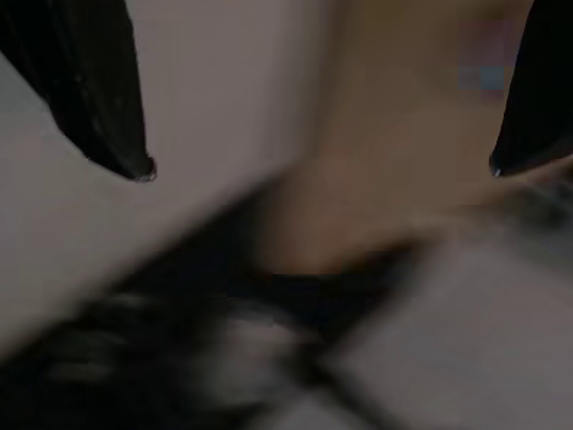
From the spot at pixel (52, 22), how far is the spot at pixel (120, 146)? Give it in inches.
1.1
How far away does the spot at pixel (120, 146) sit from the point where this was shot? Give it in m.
0.094
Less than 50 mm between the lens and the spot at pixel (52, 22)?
nope
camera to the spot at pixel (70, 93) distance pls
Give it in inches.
3.1
